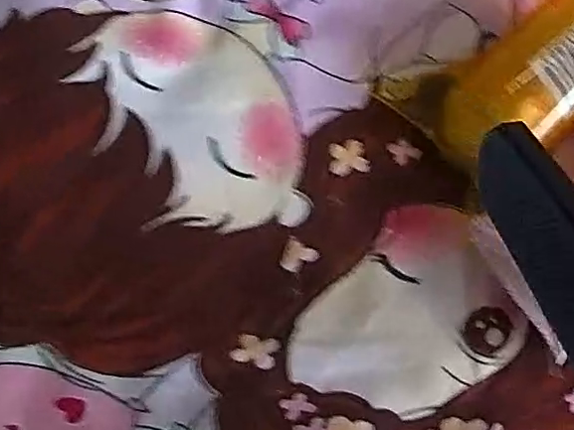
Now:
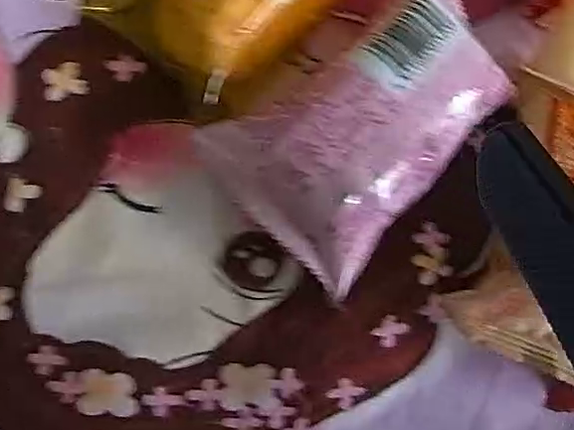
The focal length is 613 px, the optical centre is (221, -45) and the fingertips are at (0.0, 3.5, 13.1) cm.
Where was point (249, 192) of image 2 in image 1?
[508, 273]
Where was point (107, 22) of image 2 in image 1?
[398, 110]
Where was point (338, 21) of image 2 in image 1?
out of view
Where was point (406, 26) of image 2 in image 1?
out of view
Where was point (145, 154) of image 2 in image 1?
[414, 231]
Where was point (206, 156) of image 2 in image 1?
[478, 239]
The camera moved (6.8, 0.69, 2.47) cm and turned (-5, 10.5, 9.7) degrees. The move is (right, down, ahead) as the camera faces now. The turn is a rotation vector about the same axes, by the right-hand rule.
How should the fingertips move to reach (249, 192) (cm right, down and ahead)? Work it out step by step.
Match in image 1: (508, 273)
Lens distortion: too large to triangulate
Estimated depth: about 15.8 cm
Right of the camera: about 0.8 cm
Down from the camera: about 6.5 cm
Offset = (right, down, depth) - fingertips = (0.8, 6.5, 15.8) - (0.0, 3.5, 13.1) = (0.8, 3.0, 2.7) cm
Would the fingertips close on that exact spot? no
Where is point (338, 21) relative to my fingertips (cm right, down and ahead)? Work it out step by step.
Match in image 1: out of view, so can't triangulate
Estimated depth: about 18.9 cm
Right of the camera = (x - centre x) * depth / focal length = (338 - 221) * 18.9 / 613 = 3.6 cm
Down from the camera = (y - centre y) * depth / focal length = (21 - (-45)) * 18.9 / 613 = 2.0 cm
Offset = (right, down, depth) - fingertips = (3.6, 2.0, 18.9) - (0.0, 3.5, 13.1) = (3.6, -1.5, 5.8) cm
Would the fingertips close on that exact spot? no
